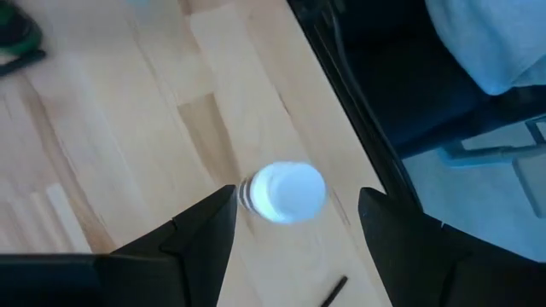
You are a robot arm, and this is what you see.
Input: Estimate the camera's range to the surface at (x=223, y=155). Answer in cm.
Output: 22.1 centimetres
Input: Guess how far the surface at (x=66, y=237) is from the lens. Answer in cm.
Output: 18.6 centimetres
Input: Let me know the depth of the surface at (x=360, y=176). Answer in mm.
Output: 248 millimetres
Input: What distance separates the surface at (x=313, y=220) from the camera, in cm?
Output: 23.0 centimetres
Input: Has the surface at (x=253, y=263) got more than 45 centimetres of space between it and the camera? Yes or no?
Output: no
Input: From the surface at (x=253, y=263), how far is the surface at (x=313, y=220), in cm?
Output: 5.9 centimetres
